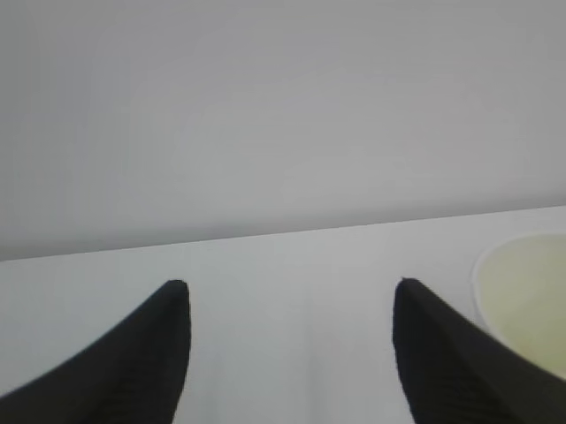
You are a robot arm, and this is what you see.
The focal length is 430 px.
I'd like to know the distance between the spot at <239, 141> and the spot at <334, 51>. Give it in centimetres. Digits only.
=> 10.8
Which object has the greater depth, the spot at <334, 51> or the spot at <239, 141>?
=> spot at <239, 141>
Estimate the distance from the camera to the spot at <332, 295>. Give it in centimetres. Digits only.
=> 34.9
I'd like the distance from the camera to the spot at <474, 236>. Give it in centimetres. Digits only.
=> 38.3
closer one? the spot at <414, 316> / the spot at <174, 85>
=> spot at <414, 316>
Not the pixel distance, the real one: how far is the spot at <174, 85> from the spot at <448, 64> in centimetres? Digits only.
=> 20.6
